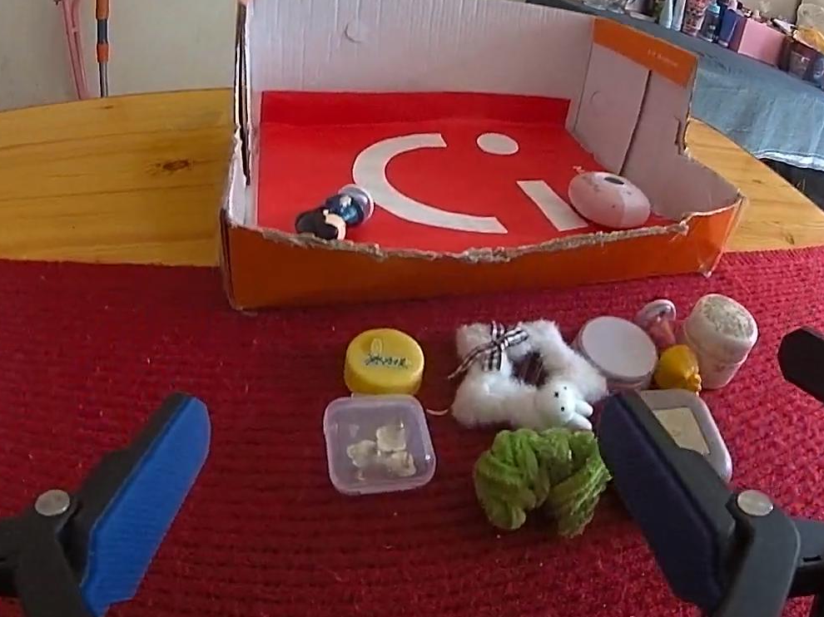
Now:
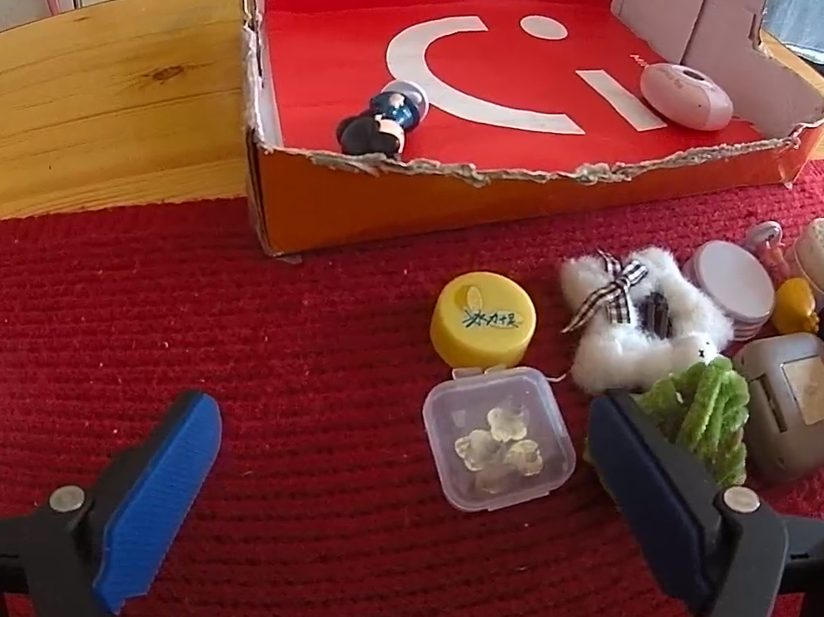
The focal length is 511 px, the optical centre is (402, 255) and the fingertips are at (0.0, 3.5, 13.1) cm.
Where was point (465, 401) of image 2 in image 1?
[356, 416]
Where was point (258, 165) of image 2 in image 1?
[227, 239]
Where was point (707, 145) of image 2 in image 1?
[594, 235]
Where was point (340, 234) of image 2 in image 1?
[286, 296]
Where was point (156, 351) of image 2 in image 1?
[140, 364]
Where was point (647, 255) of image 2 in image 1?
[533, 325]
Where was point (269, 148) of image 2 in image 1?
[234, 224]
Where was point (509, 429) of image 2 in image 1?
[392, 442]
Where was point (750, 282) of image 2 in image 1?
[629, 348]
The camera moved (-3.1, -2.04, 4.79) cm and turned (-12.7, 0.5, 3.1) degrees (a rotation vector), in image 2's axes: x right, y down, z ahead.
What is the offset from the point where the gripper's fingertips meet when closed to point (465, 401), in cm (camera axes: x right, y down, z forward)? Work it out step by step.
Match in image 1: (356, 416)
Lens distortion: small
Corrected for the turn = (356, 416) rotated by (12.7, -0.5, -3.1) degrees = (359, 300)
Shift in x = 359 - 465 = -106 px
Pixels from centre = 359 - 402 = -43 px
Depth = (focal length · move right - pixels from centre · move ahead) / shift = (511 · (-3.1) - (-43) · 4.79) / (-106) = (-1584.1 - (-205.97)) / (-106) = -1378.13 / (-106) = 13.0 cm
Right of the camera = (x - centre x) · depth / focal length = (465 - 402) · 13.0 / 511 = 1.6 cm
Down from the camera = (y - centre y) · depth / focal length = (401 - 255) · 13.0 / 511 = 3.7 cm
Offset = (right, down, depth) - fingertips = (1.6, 3.7, 13.0) - (0.0, 3.5, 13.1) = (1.6, 0.2, -0.1) cm
Would closing now pinch that exact spot? yes
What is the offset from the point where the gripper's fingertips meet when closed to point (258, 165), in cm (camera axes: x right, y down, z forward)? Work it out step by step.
Match in image 1: (227, 239)
Lens distortion: too large to triangulate
Depth by eye ≈ 13.5 cm
Right of the camera ≈ -4.0 cm
Down from the camera ≈ -2.5 cm
Offset = (right, down, depth) - fingertips = (-4.0, -2.5, 13.5) - (0.0, 3.5, 13.1) = (-4.0, -6.0, 0.4) cm
Would closing now pinch that exact spot? no
